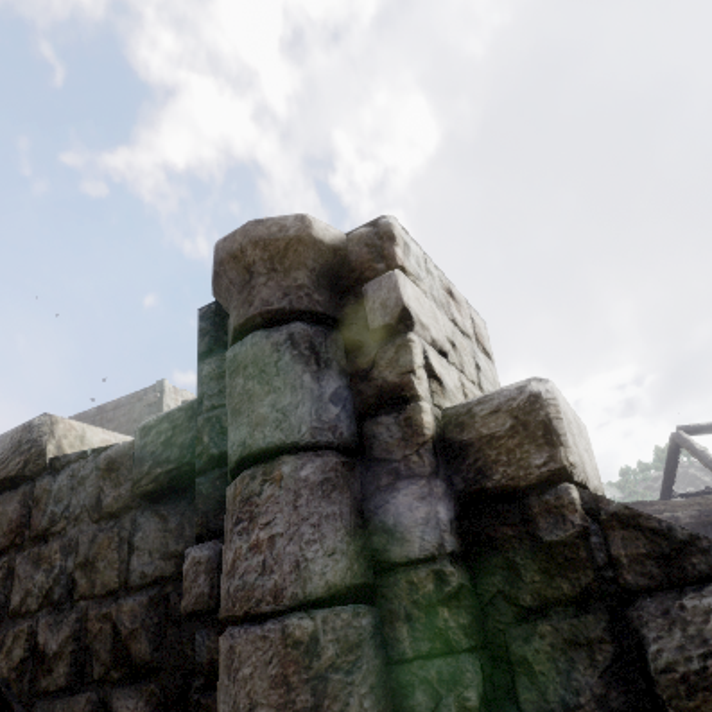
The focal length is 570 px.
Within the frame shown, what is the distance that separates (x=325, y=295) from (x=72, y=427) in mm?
2680

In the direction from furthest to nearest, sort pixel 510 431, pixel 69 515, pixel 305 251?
pixel 69 515 > pixel 305 251 > pixel 510 431

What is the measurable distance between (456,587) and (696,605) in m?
0.79

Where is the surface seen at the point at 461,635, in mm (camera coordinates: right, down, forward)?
(374, 991, 1933)

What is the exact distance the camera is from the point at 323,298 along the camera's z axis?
275 cm

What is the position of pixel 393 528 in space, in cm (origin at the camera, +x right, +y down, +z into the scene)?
(15, 68, 220)

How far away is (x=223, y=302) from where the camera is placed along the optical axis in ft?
9.82

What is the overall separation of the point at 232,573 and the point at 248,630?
24cm

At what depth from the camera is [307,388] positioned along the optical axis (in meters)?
2.45

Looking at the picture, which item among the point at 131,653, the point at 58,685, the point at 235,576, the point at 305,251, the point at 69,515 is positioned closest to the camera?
the point at 235,576

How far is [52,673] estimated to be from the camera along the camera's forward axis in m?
3.30

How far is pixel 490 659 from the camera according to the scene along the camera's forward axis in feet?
6.72

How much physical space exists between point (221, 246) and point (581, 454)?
1940mm

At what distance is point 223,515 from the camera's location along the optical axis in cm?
270

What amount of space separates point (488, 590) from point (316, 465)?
84cm

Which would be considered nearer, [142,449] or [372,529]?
[372,529]

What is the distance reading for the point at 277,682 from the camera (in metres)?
1.88

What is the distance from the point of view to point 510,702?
76.9 inches

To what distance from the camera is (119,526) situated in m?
3.45

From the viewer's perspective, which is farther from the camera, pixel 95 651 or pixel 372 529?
pixel 95 651

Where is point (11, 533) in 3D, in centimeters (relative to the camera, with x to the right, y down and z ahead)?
(-239, 124, 403)

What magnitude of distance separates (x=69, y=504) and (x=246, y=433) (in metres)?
2.08

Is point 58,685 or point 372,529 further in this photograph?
point 58,685
